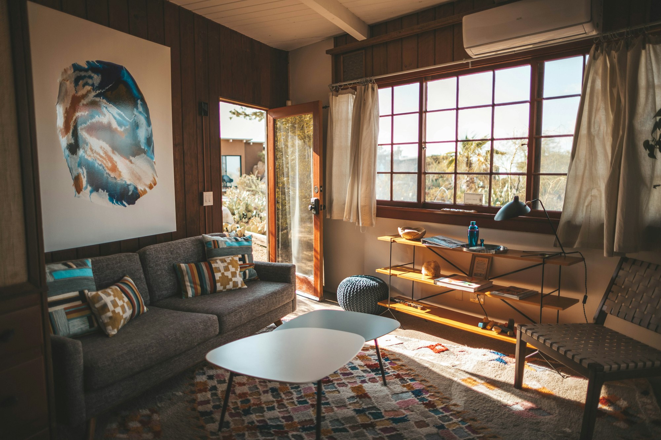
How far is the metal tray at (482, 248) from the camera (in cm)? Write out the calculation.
Edge pixels: (462, 248), (507, 248)
True size ≈ 33.8 cm
Size in the image = 507 − 462 = 45 px
Focal length ≈ 410 px
Depth = focal length × true size / size in the image = 410 × 33.8 / 45 = 308.0 cm
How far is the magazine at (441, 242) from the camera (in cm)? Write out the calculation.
Edge pixels: (423, 238), (465, 245)
True size ≈ 34.2 cm
Size in the image = √((465 − 423)² + (245 − 238)²) = 43 px
Depth = focal length × true size / size in the image = 410 × 34.2 / 43 = 326.1 cm
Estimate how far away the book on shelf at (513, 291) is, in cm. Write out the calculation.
Edge pixels: (489, 293), (537, 291)
True size ≈ 34.3 cm
Size in the image = √((537 − 489)² + (293 − 291)²) = 48 px
Depth = focal length × true size / size in the image = 410 × 34.3 / 48 = 293.0 cm
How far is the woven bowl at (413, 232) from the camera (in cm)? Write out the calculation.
Edge pixels: (398, 230), (425, 232)
True size ≈ 23.9 cm
Size in the image = √((425 − 398)² + (232 − 230)²) = 27 px
Depth = focal length × true size / size in the image = 410 × 23.9 / 27 = 362.9 cm
